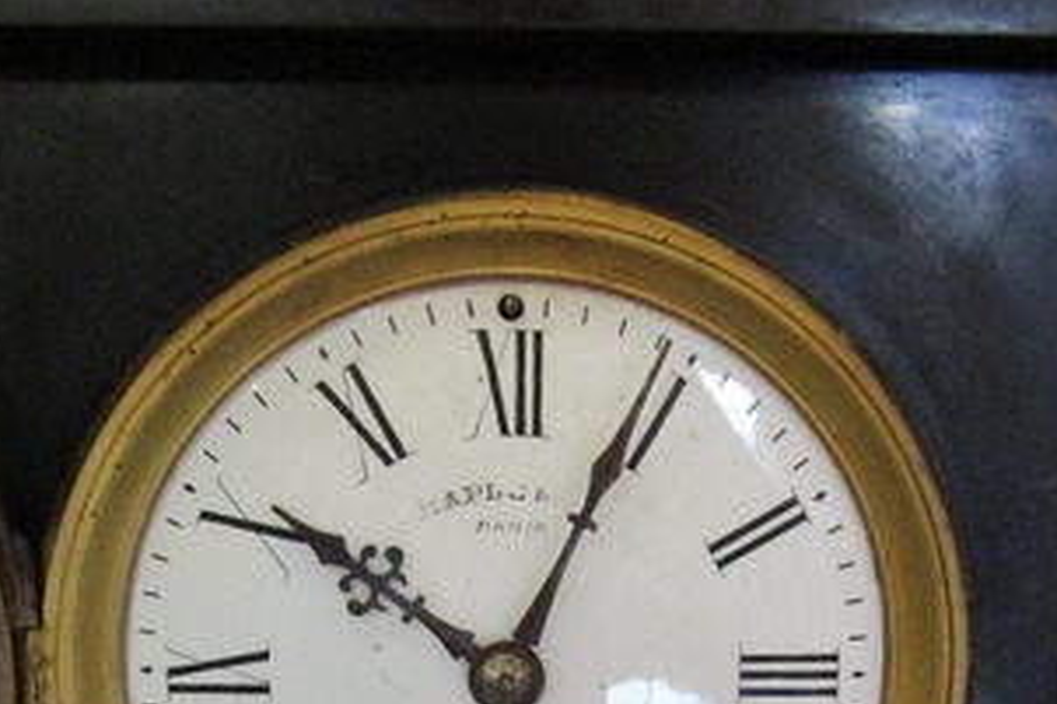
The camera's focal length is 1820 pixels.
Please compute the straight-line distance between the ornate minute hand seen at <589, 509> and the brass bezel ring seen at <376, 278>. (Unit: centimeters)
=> Approximately 4.0 centimeters.
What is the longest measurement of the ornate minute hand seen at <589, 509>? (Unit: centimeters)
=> Approximately 4.3 centimeters.
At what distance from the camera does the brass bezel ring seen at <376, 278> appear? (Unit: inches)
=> Approximately 9.1 inches.
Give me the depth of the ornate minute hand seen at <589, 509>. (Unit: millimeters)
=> Approximately 235 millimeters.
